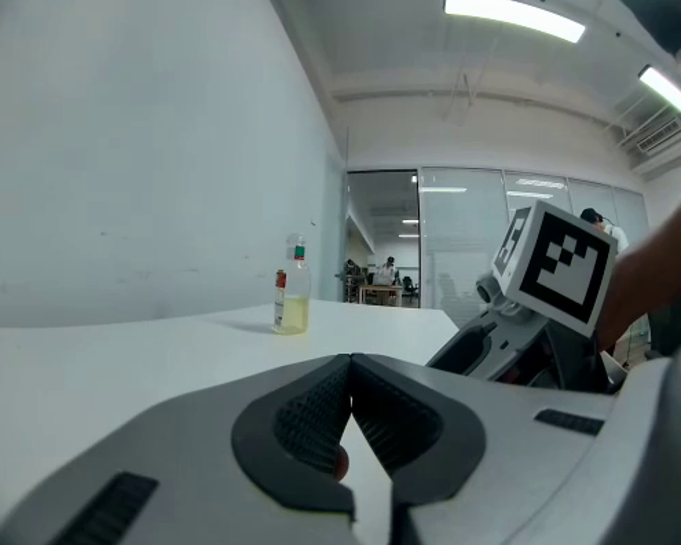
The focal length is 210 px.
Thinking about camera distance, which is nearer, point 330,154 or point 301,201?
point 301,201

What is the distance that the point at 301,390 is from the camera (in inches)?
2.92

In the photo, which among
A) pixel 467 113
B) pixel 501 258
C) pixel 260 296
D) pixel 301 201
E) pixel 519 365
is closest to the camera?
pixel 519 365

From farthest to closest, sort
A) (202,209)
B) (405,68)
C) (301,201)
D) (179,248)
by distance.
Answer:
(405,68)
(301,201)
(202,209)
(179,248)

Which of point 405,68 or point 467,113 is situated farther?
point 467,113

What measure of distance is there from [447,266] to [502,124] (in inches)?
80.22

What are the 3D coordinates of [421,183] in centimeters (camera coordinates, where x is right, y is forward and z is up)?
(93.5, 216.1, 101.9)

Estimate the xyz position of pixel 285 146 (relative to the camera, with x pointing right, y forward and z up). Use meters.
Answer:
(-0.319, 1.041, 0.710)

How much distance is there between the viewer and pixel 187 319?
1.346 ft

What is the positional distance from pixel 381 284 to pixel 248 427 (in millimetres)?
2928

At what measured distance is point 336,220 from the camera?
2070 mm

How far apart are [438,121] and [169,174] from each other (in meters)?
2.804

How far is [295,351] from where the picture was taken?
323 mm

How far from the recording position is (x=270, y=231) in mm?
995

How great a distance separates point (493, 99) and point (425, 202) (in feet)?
6.093

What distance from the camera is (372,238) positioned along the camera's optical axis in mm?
3028

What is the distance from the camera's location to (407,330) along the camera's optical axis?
47.4 cm

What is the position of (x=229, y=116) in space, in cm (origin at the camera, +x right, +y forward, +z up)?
(-43.2, 61.4, 58.3)

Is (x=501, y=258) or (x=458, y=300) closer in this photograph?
(x=501, y=258)

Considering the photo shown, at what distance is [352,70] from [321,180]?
1.586m

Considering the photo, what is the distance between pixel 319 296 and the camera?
171.6cm

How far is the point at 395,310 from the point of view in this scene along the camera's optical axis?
750 millimetres

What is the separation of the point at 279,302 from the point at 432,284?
2115mm
